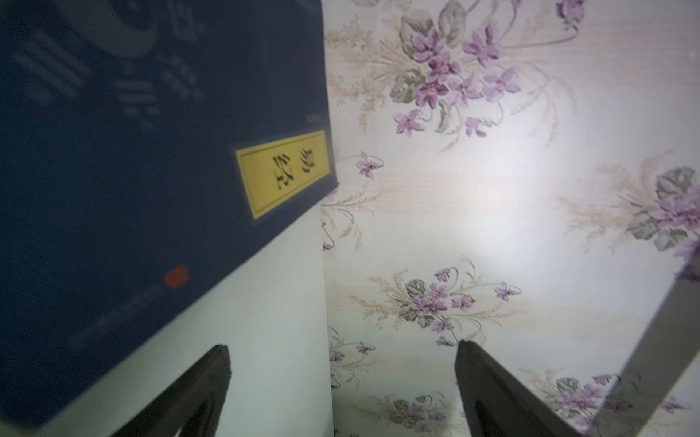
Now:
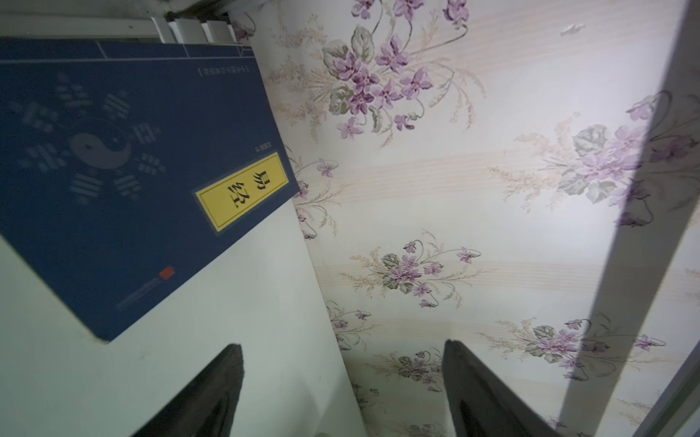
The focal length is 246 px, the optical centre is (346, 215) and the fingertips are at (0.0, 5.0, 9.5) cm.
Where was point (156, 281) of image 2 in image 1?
[156, 291]
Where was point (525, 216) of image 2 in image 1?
[582, 256]
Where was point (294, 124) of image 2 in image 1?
[341, 104]
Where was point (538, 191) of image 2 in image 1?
[603, 229]
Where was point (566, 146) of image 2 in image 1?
[647, 185]
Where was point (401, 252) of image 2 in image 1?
[431, 279]
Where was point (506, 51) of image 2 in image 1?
[613, 66]
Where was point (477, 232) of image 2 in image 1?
[524, 267]
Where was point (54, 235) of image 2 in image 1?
out of view
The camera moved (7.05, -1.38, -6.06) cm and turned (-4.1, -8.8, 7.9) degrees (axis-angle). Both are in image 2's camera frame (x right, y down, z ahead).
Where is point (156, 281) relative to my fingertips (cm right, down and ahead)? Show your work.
Same point in image 1: (156, 291)
Lens distortion: small
With the camera's turn undone = (156, 291) rotated by (4.1, 8.8, -7.9) degrees = (223, 286)
Disparity in x = 223 - 156 = 67 px
Pixels from centre = 223 - 346 = -123 px
Depth = (focal length · move right - pixels from centre · move ahead) / disparity = (246 · 7.05 - (-123) · (-6.06)) / 67 = (1734.3 - 745.38) / 67 = 988.92 / 67 = 14.8 cm
Right of the camera ≈ -11.4 cm
Down from the camera ≈ 3.7 cm
Offset = (right, down, depth) - fingertips = (-11.4, 3.7, 14.8) - (0.0, 5.0, 9.5) = (-11.4, -1.3, 5.3) cm
Would the fingertips close on that exact spot? no
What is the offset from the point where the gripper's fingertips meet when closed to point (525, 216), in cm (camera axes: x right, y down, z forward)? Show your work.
Same point in image 1: (582, 256)
Lens distortion: small
With the camera's turn undone = (582, 256) rotated by (4.1, 8.8, -7.9) degrees = (669, 203)
Disparity in x = 669 - 525 = 144 px
Pixels from centre = 669 - 346 = 323 px
Depth = (focal length · move right - pixels from centre · move ahead) / disparity = (246 · 7.05 - 323 · (-6.06)) / 144 = (1734.3 - (-1957.38)) / 144 = 3691.68 / 144 = 25.6 cm
Right of the camera ≈ 18.8 cm
Down from the camera ≈ 0.1 cm
Offset = (right, down, depth) - fingertips = (18.8, 0.1, 25.6) - (0.0, 5.0, 9.5) = (18.8, -4.9, 16.1) cm
Would the fingertips close on that exact spot? no
